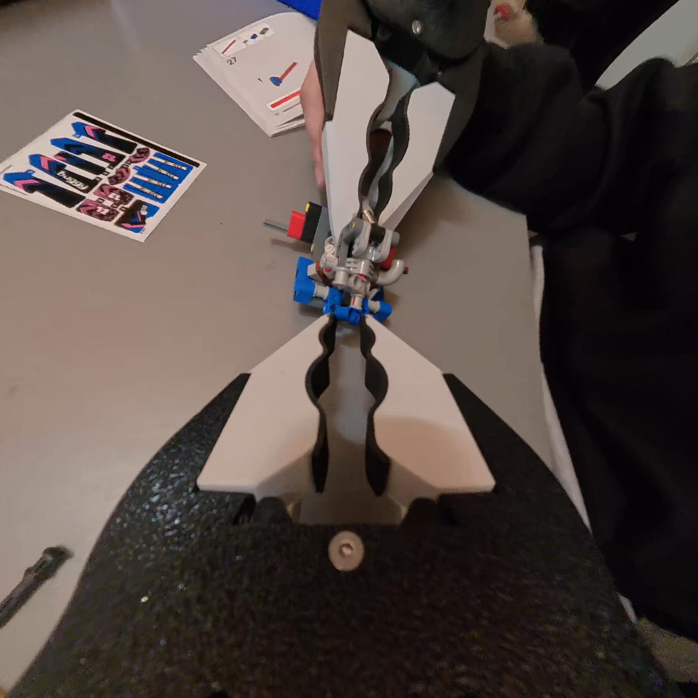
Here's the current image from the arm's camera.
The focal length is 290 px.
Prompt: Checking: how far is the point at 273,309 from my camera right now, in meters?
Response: The point at 273,309 sits about 0.175 meters away.

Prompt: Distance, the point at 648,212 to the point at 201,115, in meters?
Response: Close to 0.384 meters.

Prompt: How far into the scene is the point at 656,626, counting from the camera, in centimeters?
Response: Roughly 23.1 centimeters.

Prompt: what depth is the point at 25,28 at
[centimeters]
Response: 20.8 centimeters, roughly.

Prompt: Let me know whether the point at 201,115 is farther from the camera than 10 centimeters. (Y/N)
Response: Y.

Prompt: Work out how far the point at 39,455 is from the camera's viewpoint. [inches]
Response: Approximately 4.7 inches.

